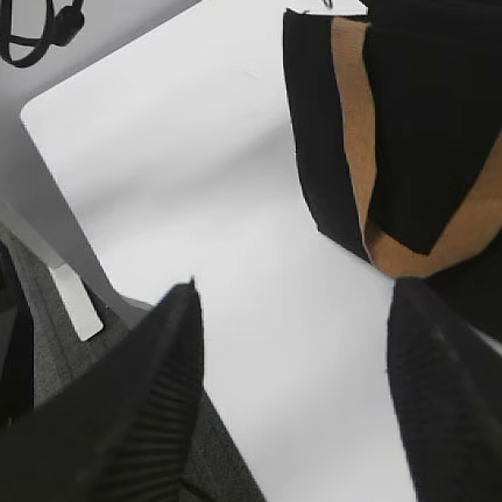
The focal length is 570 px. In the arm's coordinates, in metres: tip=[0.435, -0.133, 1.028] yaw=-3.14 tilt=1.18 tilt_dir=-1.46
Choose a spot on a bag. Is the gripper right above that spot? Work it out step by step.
Bag: pixel (451, 103)
Spot straight below the gripper: below the image
Offset right in the image ≈ 0.061 m
Offset up in the image ≈ 0.174 m
Image right, in the arm's axes = (cos(yaw), sin(yaw)) = (cos(-3.14), sin(-3.14)) = (-1.000, -0.002)
Image up, in the arm's axes = (-sin(yaw), cos(yaw)) = (0.002, -1.000)
Move = offset right · image right + offset up · image up = 0.061 · (-1.000, -0.002) + 0.174 · (0.002, -1.000) = (-0.061, -0.174) m
Target = tip + move = (0.435, -0.133) + (-0.061, -0.174) = (0.374, -0.307) m
Length of the move = √((-0.061)² + (-0.174)²) = 0.184 m
Lined up (within 0.02 m)? 0.184 ≥ 0.02, so no
